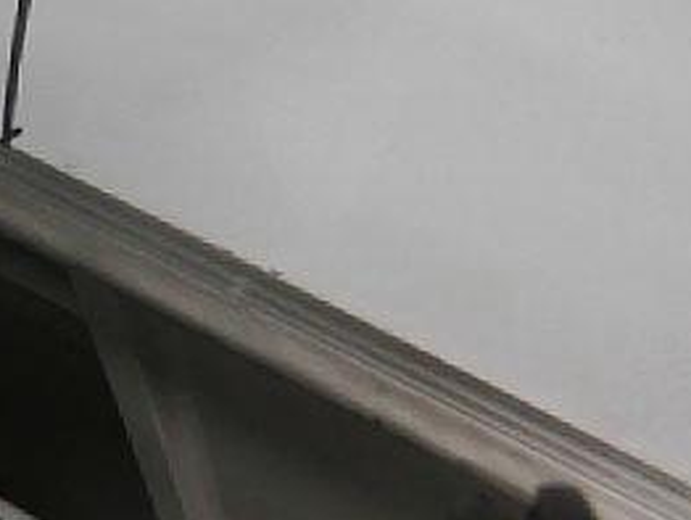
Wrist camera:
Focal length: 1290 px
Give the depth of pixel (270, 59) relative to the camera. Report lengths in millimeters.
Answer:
289 mm.
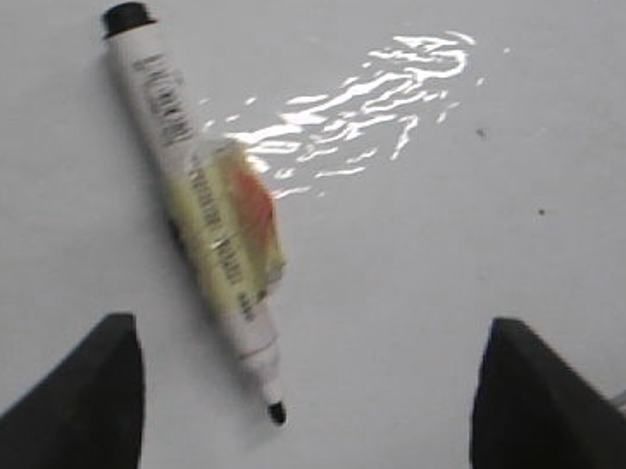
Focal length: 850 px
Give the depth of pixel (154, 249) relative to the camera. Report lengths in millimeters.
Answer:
262 mm.
